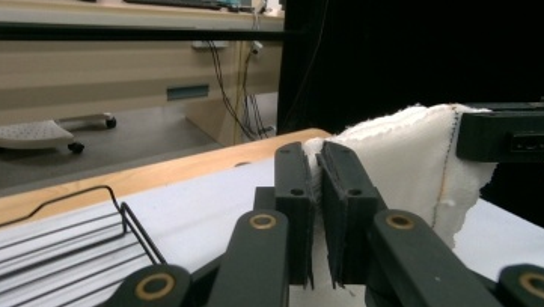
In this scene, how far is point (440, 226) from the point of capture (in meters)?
0.170

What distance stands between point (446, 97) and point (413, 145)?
127.3cm

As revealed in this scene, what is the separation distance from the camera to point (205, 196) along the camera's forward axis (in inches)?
17.23

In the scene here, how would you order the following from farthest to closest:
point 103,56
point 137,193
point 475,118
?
point 103,56 > point 137,193 > point 475,118

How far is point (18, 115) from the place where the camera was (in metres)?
1.201

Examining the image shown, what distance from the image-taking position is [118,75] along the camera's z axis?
1352 mm

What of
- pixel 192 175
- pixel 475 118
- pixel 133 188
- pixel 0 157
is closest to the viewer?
pixel 475 118

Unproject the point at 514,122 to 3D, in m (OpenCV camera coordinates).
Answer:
(0.112, -0.014, 0.148)

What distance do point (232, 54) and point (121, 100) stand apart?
1.826ft

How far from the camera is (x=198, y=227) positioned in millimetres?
381

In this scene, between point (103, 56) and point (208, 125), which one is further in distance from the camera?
point (208, 125)

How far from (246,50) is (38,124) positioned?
3.646 ft

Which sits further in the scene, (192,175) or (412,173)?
(192,175)

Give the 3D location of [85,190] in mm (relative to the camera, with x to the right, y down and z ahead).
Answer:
(-253, 50, 448)

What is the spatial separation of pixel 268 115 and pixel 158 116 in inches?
29.99

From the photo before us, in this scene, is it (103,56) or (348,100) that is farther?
(348,100)

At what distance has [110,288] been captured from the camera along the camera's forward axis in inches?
11.70

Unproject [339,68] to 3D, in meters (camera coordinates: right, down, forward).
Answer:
(0.329, -0.412, 1.572)

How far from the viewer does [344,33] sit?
1496mm

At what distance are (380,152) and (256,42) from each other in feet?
5.317

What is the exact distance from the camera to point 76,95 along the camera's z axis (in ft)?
4.234

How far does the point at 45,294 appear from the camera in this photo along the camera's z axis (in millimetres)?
285

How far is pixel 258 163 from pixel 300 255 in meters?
0.452
